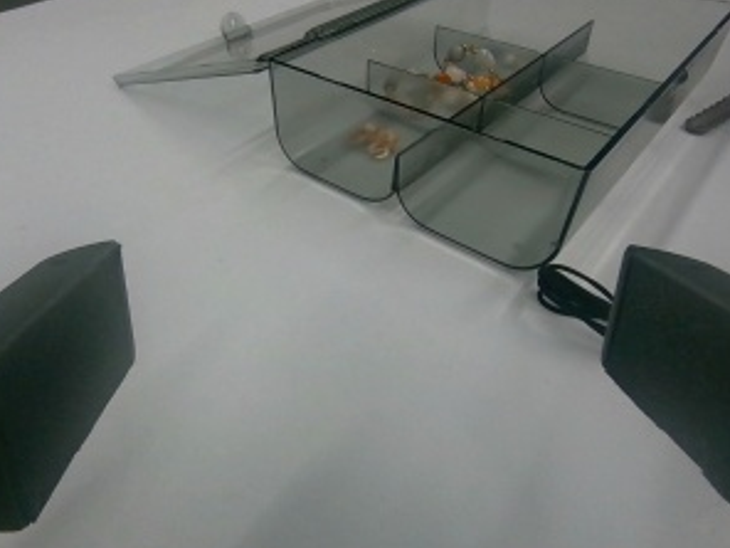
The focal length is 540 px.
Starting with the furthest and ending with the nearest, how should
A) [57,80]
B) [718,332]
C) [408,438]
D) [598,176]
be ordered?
[57,80] → [598,176] → [408,438] → [718,332]

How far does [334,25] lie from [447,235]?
0.10 m

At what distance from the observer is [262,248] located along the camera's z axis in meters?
0.19

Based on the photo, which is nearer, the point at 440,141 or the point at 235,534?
the point at 235,534

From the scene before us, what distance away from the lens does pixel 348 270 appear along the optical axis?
182mm

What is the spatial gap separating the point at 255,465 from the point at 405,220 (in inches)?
4.28

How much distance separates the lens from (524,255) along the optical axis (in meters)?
0.18

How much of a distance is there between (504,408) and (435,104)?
0.14m

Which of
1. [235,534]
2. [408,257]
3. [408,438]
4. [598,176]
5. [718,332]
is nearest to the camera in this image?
[718,332]

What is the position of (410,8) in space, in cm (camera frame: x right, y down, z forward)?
(2.1, -12.6, 25.7)

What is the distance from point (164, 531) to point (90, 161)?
0.17 m

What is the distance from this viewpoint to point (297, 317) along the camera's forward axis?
0.545 ft

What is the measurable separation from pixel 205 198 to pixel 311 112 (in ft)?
0.18

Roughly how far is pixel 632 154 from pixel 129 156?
0.674ft

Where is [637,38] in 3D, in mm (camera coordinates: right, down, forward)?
(138, -120, 281)

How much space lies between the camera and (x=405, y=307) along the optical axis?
171 mm

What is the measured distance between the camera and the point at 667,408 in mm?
76

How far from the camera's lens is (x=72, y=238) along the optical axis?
190mm

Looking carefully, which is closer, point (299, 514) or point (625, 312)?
point (625, 312)

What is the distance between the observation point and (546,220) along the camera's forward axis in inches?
6.43

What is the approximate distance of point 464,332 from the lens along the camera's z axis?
0.16m

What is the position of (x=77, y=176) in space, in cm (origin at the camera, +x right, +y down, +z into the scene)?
(-12.2, -4.2, 22.0)
